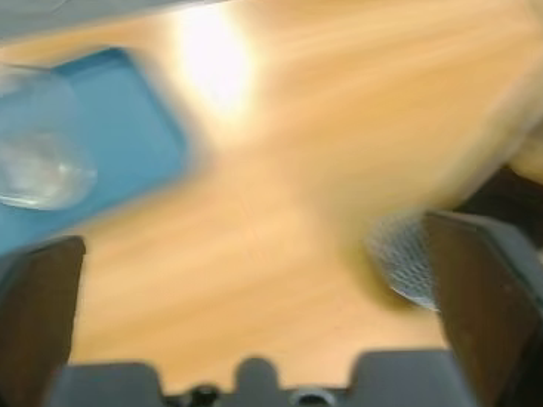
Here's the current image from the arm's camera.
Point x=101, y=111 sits 16 inches from the camera.
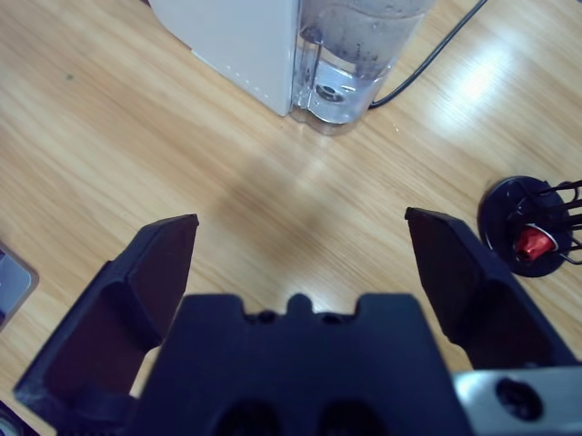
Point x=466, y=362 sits 10 inches from the camera.
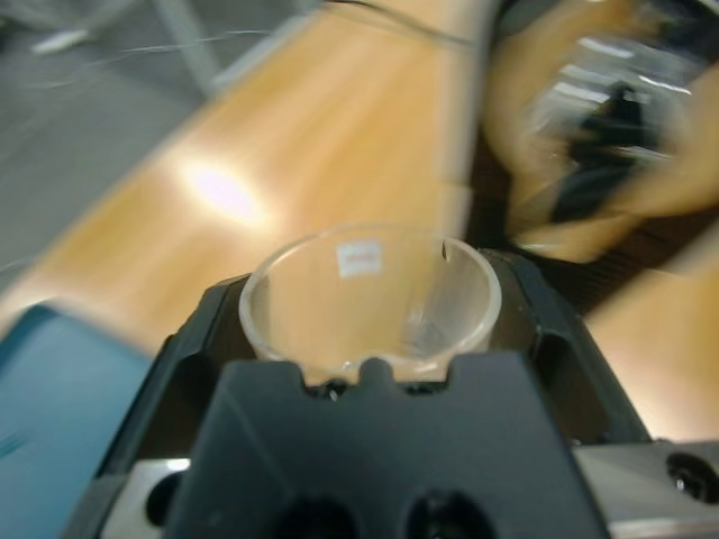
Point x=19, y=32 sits 79 inches from the camera.
